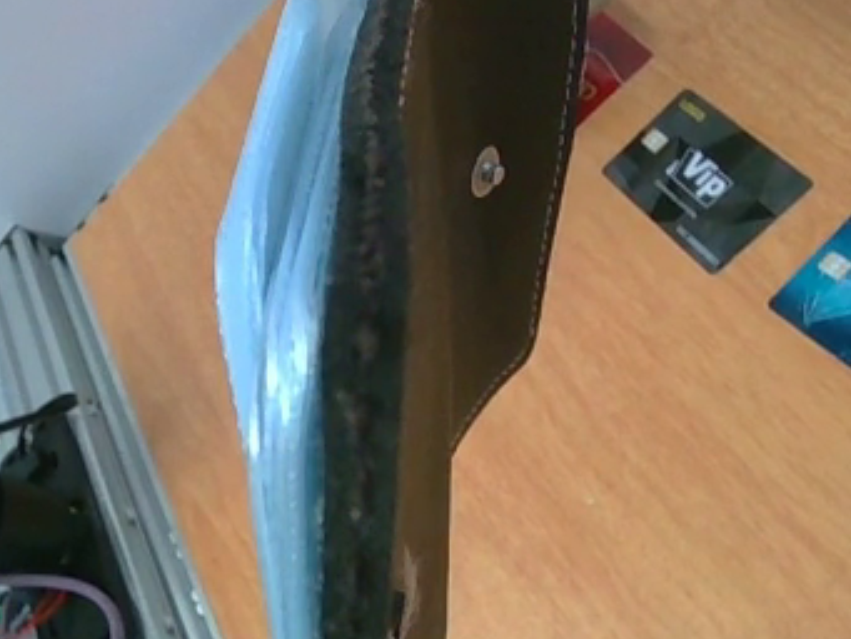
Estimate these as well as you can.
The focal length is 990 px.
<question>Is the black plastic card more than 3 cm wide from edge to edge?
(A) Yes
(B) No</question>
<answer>(A)</answer>
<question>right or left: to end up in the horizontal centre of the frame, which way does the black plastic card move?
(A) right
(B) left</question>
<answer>(B)</answer>
